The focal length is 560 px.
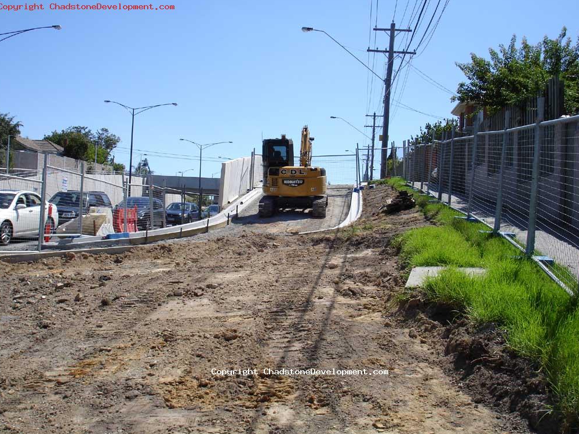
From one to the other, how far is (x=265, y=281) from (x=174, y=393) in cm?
424

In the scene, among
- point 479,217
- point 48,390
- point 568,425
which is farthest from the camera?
point 479,217

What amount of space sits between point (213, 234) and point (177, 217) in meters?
11.1

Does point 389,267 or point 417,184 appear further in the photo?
point 417,184

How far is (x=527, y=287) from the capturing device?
581cm

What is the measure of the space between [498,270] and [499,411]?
2.55m

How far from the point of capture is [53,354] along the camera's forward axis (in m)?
5.93

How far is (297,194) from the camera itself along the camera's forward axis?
20596mm

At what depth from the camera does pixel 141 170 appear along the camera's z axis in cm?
7511

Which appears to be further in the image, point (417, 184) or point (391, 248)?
point (417, 184)

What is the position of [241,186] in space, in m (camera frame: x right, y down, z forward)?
(-2.35, -1.49, 27.59)

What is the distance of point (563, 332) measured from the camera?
440cm

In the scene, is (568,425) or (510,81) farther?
(510,81)

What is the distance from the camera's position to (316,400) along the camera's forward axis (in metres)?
4.53

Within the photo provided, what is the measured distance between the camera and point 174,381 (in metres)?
5.01

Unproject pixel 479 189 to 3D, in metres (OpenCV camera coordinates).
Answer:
(4.04, -0.58, 11.91)

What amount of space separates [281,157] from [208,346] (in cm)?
1652

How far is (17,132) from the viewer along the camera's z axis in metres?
55.3

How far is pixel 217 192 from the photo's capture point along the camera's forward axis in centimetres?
6274

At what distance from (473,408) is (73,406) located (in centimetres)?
322

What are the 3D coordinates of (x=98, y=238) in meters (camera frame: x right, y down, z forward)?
(-4.65, 0.52, 13.58)

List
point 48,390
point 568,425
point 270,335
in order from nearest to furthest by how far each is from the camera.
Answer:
point 568,425, point 48,390, point 270,335

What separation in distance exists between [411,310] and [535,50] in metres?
18.3
